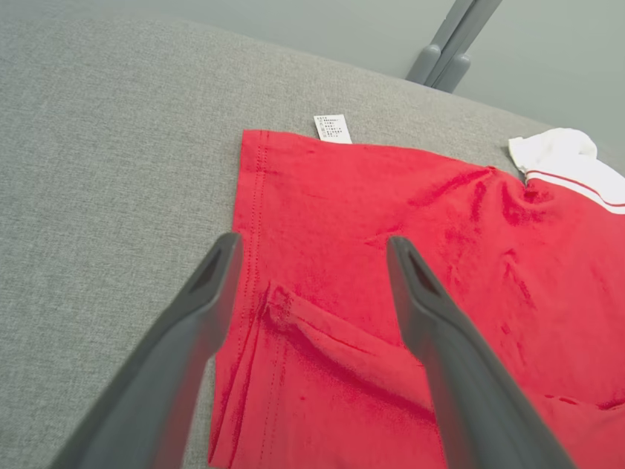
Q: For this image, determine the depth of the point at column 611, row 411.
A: around 22.3 cm
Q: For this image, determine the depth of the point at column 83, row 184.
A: around 21.6 cm
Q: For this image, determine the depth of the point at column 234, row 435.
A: around 17.6 cm
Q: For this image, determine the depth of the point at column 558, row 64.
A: around 71.7 cm
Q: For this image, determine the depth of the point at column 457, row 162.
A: around 28.9 cm
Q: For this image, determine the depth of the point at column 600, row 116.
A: around 81.3 cm
